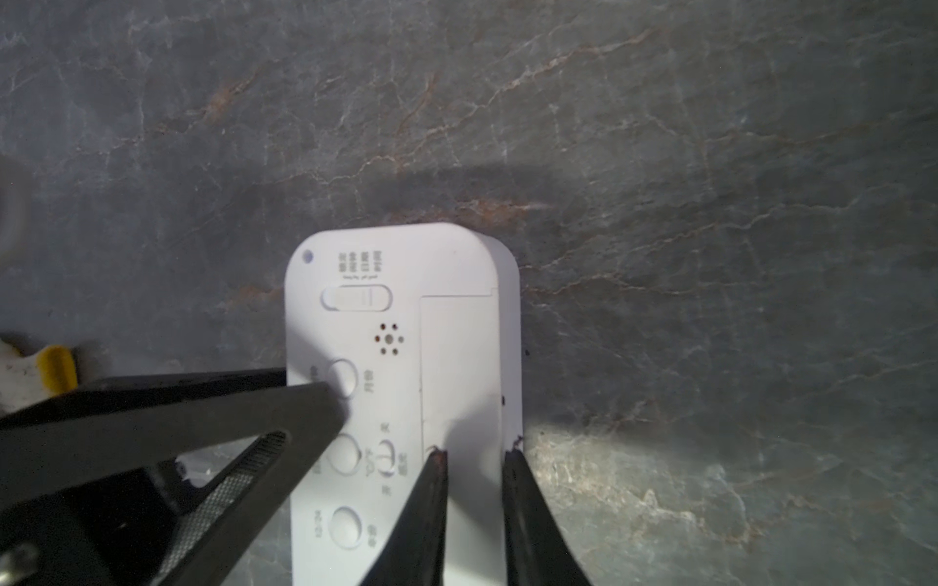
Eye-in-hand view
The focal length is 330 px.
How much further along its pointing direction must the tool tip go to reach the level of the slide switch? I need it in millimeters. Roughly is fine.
27 mm

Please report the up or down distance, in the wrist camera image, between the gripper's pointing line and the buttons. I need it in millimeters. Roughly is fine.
up by 17 mm

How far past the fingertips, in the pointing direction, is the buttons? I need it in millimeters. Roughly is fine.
18 mm

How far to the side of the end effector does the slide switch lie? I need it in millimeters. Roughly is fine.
left by 36 mm

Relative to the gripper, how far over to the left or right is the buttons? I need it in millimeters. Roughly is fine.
left by 41 mm

